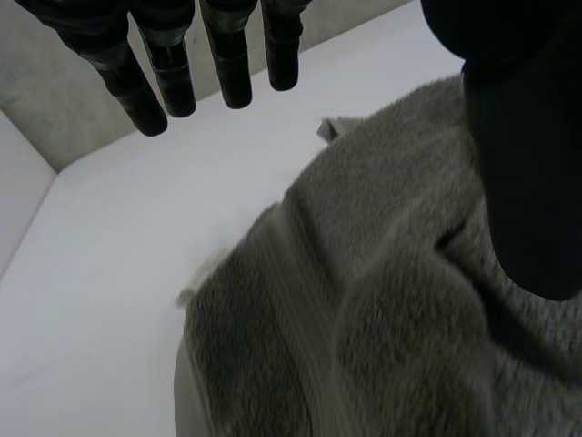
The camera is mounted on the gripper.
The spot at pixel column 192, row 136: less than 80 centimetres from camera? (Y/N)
Y
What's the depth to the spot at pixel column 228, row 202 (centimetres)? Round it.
37 centimetres
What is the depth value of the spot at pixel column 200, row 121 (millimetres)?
603 millimetres
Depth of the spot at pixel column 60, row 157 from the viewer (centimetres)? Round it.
69 centimetres
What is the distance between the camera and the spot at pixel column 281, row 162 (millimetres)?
390 millimetres
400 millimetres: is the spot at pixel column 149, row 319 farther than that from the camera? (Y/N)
N
